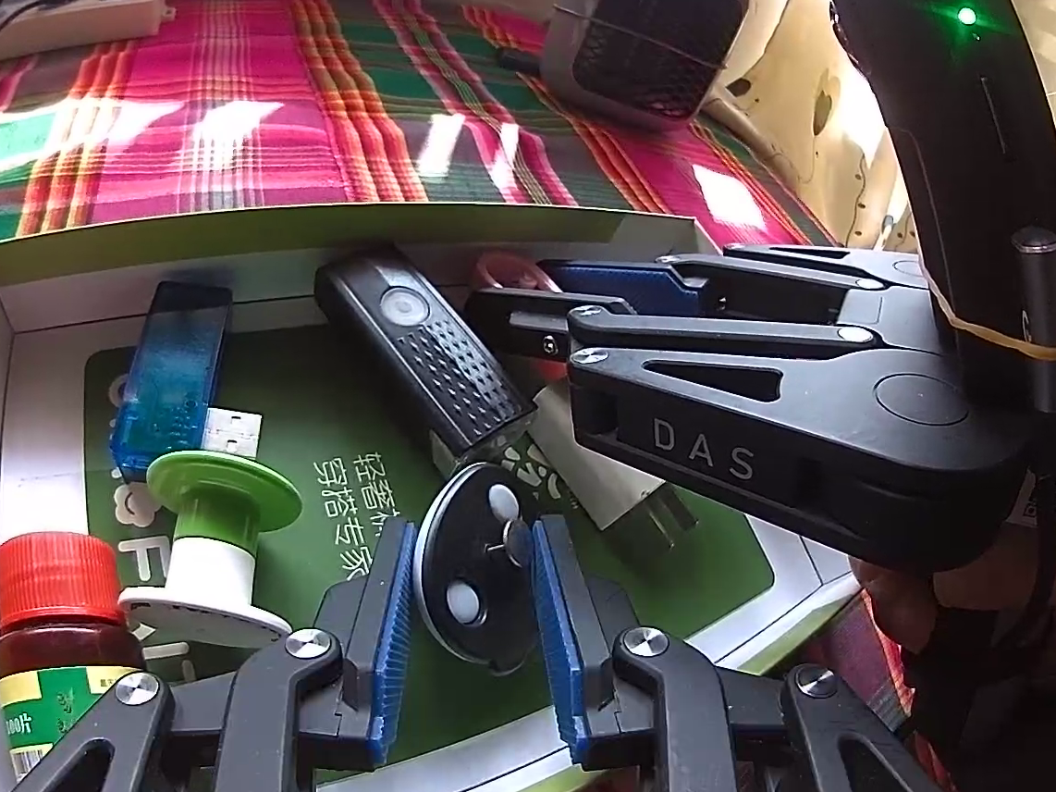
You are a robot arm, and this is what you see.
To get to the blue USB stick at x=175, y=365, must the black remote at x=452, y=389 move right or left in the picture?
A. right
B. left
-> B
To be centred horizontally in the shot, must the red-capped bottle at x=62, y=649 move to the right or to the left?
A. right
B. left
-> A
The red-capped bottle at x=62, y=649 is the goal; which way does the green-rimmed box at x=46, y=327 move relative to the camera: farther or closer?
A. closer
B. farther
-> A
